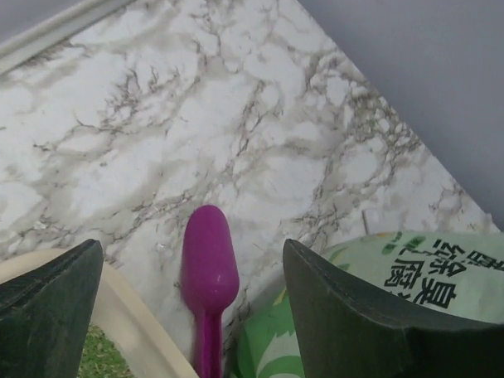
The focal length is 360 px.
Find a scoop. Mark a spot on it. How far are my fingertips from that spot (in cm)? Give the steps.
Where the fingertips would meet: at (191, 247), depth ≈ 14.9 cm
Scoop: at (209, 267), depth ≈ 36.4 cm
Ahead = object depth − fingertip depth = 36.4 − 14.9 = 21.5 cm
Right of the fingertips ≈ 0.8 cm
Down from the fingertips ≈ 4.8 cm
Distance = √(ahead² + right² + down²) = √(21.5² + 0.8² + 4.8²) = 22.0 cm
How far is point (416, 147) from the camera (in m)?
0.584
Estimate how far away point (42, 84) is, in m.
0.389
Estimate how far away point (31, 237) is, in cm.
34.6
